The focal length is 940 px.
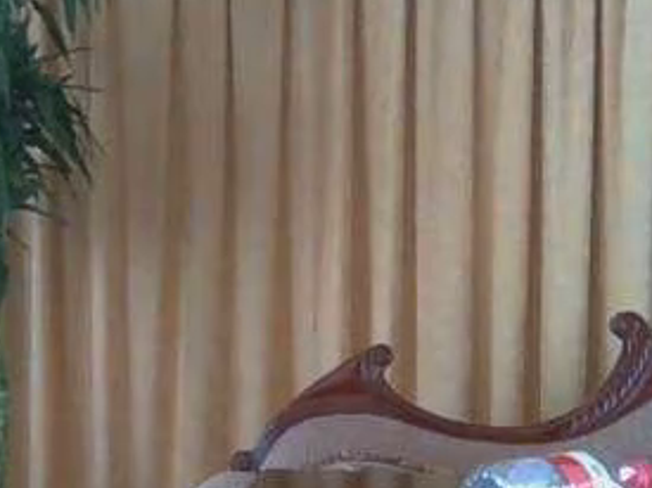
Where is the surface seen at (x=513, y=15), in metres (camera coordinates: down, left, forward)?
(-0.625, -0.510, 2.749)

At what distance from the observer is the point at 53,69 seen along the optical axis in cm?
279.6

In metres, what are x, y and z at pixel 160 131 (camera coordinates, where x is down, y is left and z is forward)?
(-0.331, 0.497, 2.803)

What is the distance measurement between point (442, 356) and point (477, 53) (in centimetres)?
86.1

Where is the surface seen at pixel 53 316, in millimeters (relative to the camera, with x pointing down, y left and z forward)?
(218, 831, 2781)

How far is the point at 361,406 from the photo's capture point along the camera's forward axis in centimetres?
215.9

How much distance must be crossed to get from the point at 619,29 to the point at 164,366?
1.579 meters

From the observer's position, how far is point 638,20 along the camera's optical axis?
2.684m

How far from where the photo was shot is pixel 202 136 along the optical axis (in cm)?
279.4

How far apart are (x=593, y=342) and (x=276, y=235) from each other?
939mm

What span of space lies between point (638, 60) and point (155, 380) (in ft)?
5.307

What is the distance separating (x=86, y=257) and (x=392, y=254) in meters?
0.913

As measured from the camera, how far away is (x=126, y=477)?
8.942 feet

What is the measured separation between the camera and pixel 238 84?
2798 mm

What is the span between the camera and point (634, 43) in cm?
268.1

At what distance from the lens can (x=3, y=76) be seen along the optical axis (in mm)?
1955

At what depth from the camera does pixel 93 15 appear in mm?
2836

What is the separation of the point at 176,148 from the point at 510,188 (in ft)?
3.176
